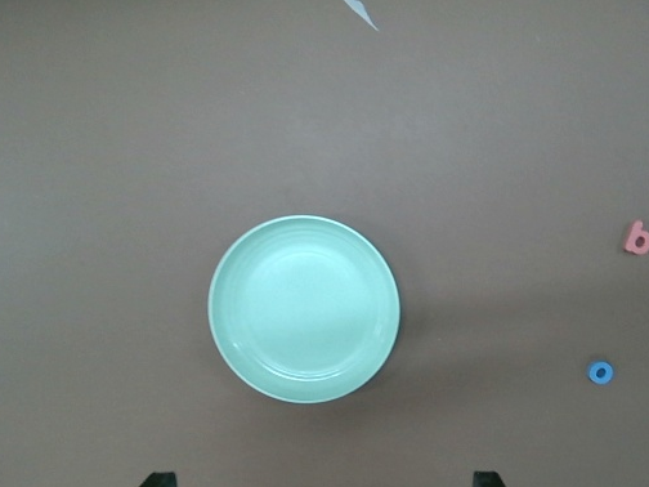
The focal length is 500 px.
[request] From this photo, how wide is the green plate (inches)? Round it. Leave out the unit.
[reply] 8
